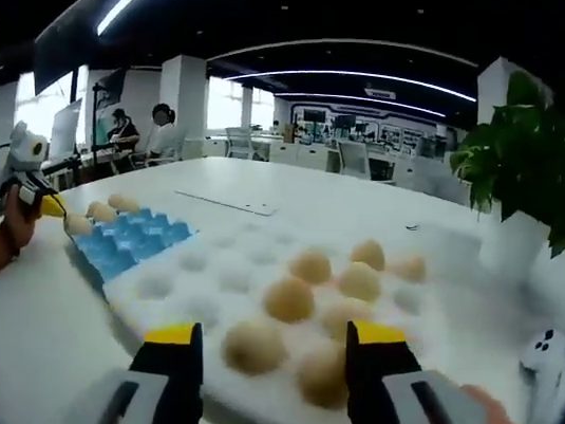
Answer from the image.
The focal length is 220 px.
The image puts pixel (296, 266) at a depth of 21 cm.
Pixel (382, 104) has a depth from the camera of 534 cm.
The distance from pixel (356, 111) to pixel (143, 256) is 667 cm.
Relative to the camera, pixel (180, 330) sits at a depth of 9 cm.
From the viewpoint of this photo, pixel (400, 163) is 210 cm away.
